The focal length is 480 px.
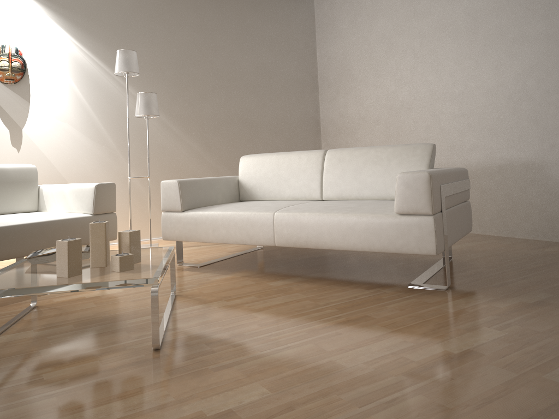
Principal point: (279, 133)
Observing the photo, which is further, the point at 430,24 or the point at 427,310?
the point at 430,24

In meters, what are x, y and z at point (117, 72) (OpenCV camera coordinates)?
(-1.34, -0.50, 3.94)

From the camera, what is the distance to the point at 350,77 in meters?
5.33

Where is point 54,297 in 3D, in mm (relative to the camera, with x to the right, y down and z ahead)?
(-1180, 865, 2511)

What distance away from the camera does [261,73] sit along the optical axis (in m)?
5.37

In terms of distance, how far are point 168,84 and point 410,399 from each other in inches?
156

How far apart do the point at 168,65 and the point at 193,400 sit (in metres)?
3.85

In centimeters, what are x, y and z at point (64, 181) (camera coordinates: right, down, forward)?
(-187, 43, 417)

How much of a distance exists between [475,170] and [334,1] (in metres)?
2.61

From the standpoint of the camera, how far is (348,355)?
157 centimetres

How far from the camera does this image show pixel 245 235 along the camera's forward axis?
2.77 meters

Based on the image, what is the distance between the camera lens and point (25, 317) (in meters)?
2.18

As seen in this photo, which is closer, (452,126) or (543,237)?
(543,237)

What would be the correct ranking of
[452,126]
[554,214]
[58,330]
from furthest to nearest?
[452,126] > [554,214] > [58,330]

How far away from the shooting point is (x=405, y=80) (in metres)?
4.66

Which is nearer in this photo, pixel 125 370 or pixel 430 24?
pixel 125 370

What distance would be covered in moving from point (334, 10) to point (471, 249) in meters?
3.24

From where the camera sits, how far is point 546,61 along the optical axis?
352 cm

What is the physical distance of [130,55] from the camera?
397cm

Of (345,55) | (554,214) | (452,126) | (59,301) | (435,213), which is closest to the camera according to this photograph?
(435,213)

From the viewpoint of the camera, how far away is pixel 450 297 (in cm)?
218

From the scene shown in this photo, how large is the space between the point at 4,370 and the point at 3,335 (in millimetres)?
409

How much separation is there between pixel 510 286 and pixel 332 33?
3815 mm
